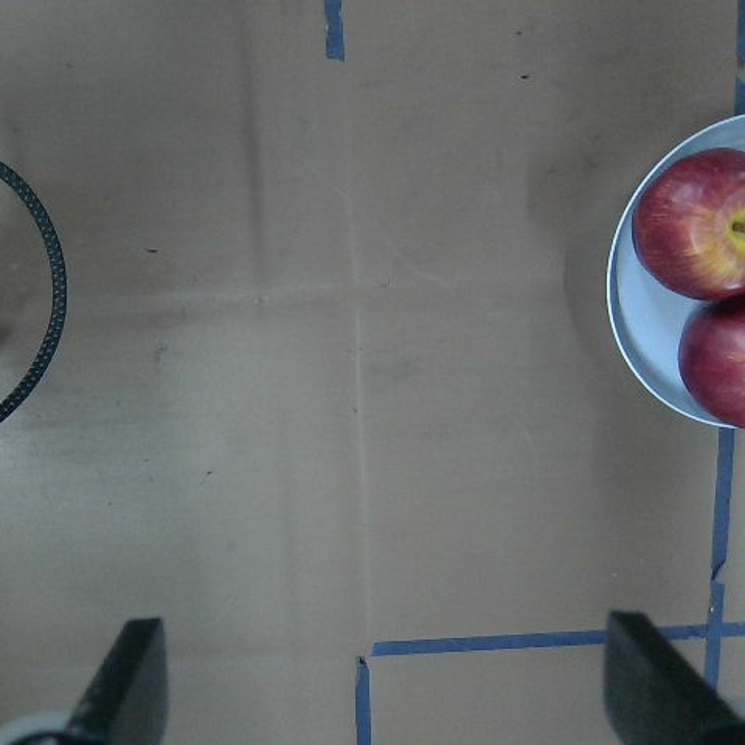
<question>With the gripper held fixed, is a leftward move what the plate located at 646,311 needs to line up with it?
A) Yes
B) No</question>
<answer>A)</answer>
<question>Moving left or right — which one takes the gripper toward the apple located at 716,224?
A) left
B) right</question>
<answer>B)</answer>
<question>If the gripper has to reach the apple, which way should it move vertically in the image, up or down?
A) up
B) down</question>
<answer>A)</answer>
